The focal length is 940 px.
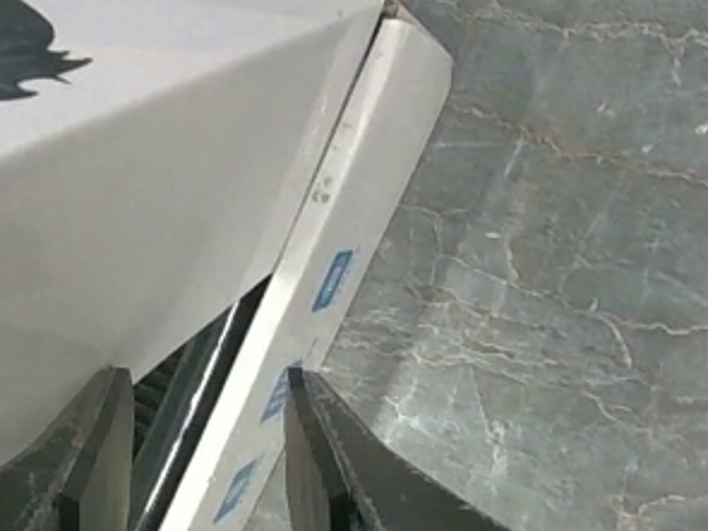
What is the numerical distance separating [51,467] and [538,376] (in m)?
0.166

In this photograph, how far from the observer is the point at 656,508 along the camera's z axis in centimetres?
23.8

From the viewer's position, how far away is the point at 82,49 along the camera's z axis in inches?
5.19

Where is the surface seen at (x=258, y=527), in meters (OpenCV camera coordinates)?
(-0.028, 0.075, 0.269)

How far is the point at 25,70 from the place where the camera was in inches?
4.77

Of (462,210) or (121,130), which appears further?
(462,210)

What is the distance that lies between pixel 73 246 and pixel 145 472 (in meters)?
0.092

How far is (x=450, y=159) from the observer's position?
0.248 metres

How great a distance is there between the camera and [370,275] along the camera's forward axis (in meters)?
0.255

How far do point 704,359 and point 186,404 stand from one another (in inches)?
4.82

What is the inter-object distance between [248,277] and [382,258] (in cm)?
7.3

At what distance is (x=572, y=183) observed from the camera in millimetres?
240

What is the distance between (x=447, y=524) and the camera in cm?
8.8

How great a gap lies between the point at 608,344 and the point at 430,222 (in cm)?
5.3

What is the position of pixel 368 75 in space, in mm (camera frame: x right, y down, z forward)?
(3, -38, 189)

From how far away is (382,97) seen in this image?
192 millimetres

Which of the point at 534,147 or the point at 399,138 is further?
the point at 534,147

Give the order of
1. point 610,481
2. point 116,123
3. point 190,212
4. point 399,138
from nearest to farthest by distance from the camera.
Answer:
1. point 116,123
2. point 190,212
3. point 399,138
4. point 610,481

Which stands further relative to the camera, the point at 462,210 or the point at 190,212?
the point at 462,210

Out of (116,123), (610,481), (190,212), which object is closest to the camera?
(116,123)

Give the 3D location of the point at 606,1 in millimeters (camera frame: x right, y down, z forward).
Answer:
(60, -64, 235)

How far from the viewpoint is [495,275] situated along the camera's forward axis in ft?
0.807

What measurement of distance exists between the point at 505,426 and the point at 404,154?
0.244 feet
